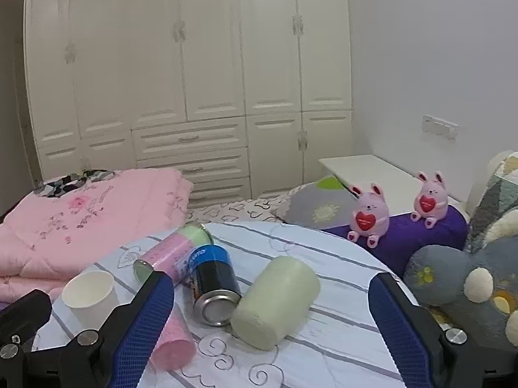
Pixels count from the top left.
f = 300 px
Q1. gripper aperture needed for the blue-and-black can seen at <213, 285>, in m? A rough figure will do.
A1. 0.06m.

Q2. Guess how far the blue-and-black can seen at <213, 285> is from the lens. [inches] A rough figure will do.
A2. 14in.

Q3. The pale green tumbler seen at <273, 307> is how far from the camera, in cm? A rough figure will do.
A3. 32cm.

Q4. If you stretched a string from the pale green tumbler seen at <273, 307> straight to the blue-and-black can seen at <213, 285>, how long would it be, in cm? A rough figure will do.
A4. 8cm.

